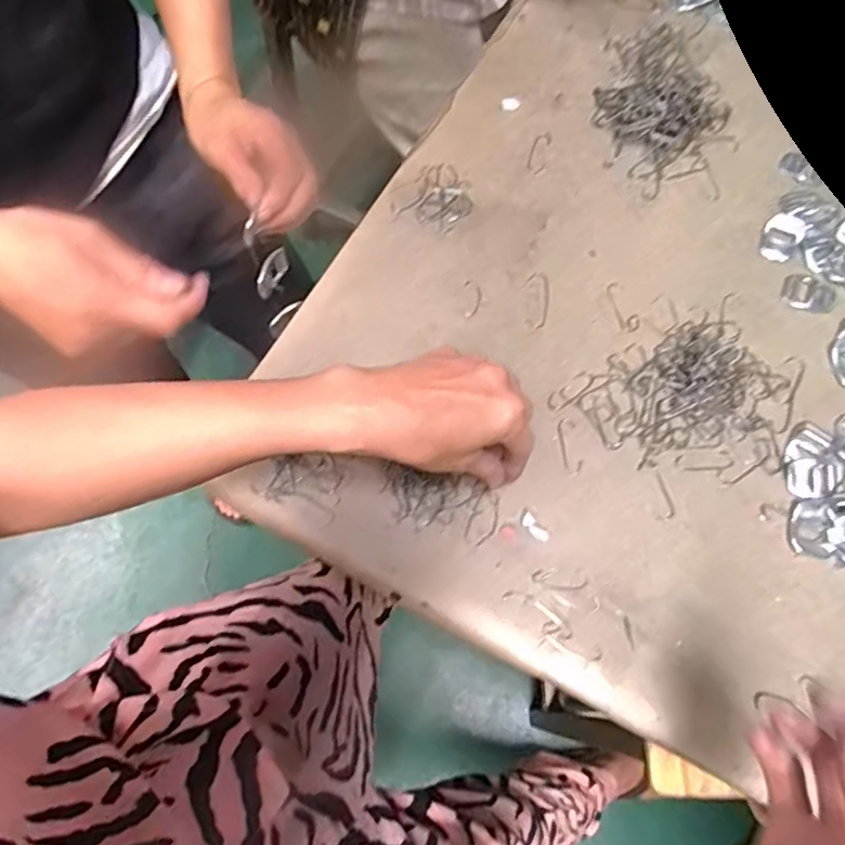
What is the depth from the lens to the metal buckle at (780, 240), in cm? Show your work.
Edge pixels: (793, 215), (770, 261)
Physical size across the line of sight ~ 4.2 cm
Apparent size = sqrt((793 - 770)**2 + (261 - 215)**2) = 51 px
Focal length ~ 620 px
Depth = focal length * physical size / apparent size = 620 * 4.2 / 51 = 51.1 cm
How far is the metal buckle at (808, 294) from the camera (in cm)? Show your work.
Edge pixels: (780, 295), (836, 295)
Physical size across the line of sight ~ 4.5 cm
Apparent size = 836 - 780 = 56 px
Depth = focal length * physical size / apparent size = 620 * 4.5 / 56 = 49.8 cm
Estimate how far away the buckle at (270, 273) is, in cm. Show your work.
Edge pixels: (284, 247), (261, 298)
Physical size across the line of sight ~ 4.3 cm
Apparent size = sqrt((284 - 261)**2 + (298 - 247)**2) = 56 px
Depth = focal length * physical size / apparent size = 620 * 4.3 / 56 = 47.6 cm
